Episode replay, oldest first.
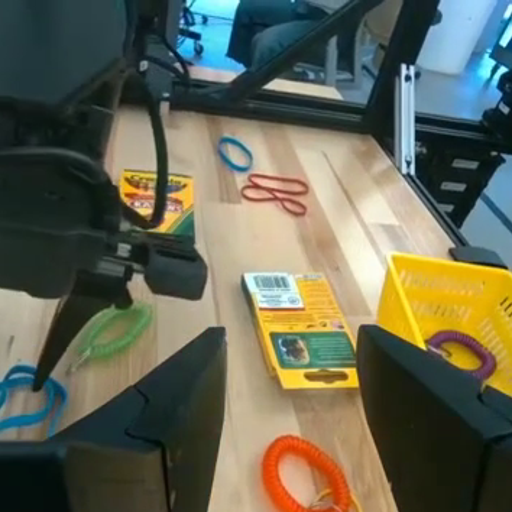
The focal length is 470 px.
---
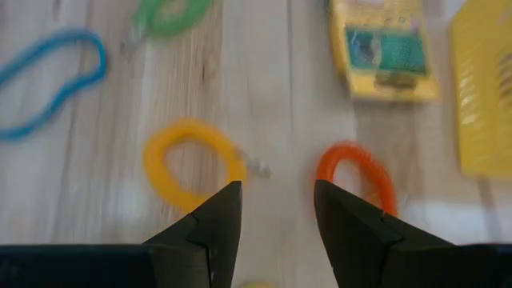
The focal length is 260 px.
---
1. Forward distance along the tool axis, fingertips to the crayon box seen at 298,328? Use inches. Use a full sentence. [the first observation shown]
Counting only the direction the gripper points, the crayon box seen at 298,328 is ahead of the jaw tips by 8.4 in.
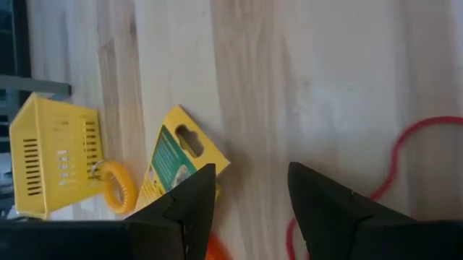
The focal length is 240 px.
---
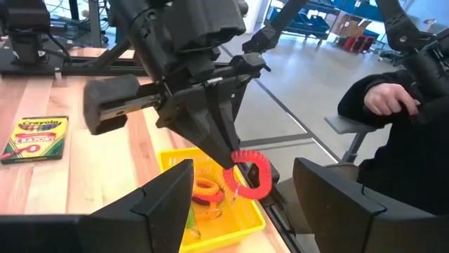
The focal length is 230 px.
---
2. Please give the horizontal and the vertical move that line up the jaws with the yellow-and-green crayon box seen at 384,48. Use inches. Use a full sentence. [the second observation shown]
The gripper is lined up with the yellow-and-green crayon box seen at 384,48 once it moves 2.9 in right and 2.3 in up.
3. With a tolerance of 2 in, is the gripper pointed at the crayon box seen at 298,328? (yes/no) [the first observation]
no
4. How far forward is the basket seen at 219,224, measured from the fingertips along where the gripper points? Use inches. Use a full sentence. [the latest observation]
The forward offset of the basket seen at 219,224 from the gripper's fingertips along the tool axis is 6.5 in.
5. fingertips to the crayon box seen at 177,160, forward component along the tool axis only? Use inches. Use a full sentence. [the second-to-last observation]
The approach depth from the fingertips to the crayon box seen at 177,160 is about 1.3 in.
